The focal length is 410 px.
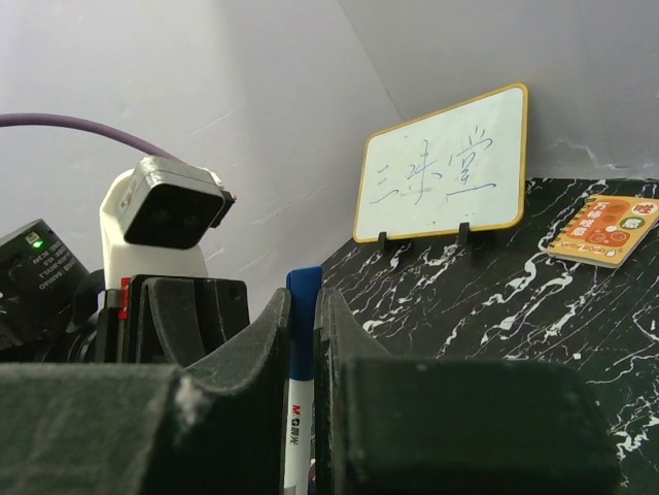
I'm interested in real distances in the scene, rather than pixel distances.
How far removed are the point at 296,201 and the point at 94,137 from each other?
351mm

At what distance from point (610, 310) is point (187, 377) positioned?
1.424 feet

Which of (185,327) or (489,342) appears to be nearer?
(185,327)

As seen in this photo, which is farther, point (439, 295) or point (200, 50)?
point (200, 50)

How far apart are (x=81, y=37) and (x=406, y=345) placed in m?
0.645

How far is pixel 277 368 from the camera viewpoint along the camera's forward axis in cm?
7.9

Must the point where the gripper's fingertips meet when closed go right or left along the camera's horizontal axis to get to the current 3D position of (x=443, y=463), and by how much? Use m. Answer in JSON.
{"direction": "right", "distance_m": 0.016}

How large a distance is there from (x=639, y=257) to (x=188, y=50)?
27.09 inches

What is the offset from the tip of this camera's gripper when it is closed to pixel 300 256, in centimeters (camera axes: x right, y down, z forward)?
(-5.2, -0.7, 65.8)

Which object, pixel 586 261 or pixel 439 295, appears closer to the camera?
pixel 586 261

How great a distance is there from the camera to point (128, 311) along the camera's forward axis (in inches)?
7.32

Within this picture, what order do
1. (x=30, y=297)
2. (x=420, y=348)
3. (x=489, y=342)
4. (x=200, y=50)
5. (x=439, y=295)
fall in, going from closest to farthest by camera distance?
(x=30, y=297) → (x=489, y=342) → (x=420, y=348) → (x=439, y=295) → (x=200, y=50)

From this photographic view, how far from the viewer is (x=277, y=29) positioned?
70.8 centimetres

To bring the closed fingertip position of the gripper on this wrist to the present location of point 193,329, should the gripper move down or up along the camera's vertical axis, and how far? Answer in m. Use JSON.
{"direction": "down", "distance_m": 0.020}

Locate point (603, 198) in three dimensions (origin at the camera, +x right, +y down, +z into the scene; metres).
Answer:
(0.325, -0.063, 0.476)

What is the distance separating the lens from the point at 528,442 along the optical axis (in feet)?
0.098

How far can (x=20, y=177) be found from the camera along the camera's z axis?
602 millimetres

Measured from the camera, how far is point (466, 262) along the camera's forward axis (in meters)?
0.546

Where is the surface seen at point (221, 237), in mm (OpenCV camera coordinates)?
(-198, -25, 741)

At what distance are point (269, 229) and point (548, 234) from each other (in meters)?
0.473

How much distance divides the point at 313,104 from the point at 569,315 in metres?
0.564

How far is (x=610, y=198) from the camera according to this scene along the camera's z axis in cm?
47.0

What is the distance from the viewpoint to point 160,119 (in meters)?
0.663

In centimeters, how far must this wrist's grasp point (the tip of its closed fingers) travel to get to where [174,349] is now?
7.2

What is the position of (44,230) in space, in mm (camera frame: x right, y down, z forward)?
(-160, -12, 225)

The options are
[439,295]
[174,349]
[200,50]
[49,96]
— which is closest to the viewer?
[174,349]

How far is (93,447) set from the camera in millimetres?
29
